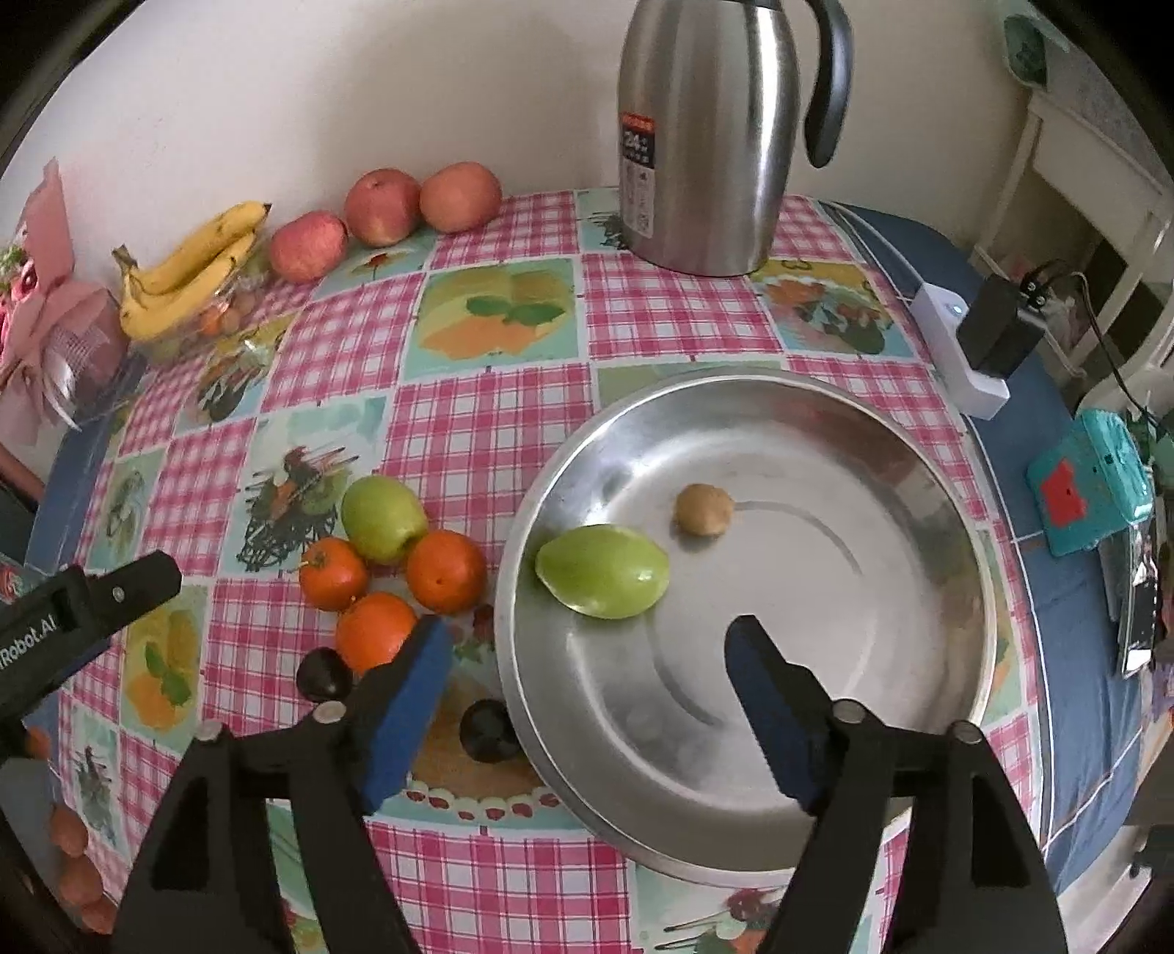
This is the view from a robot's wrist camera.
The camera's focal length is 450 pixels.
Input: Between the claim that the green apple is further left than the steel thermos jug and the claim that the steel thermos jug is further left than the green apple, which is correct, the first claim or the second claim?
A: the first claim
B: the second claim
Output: A
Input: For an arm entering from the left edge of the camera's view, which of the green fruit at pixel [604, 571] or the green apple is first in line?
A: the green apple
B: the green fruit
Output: A
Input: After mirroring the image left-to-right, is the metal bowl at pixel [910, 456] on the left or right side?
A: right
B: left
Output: B
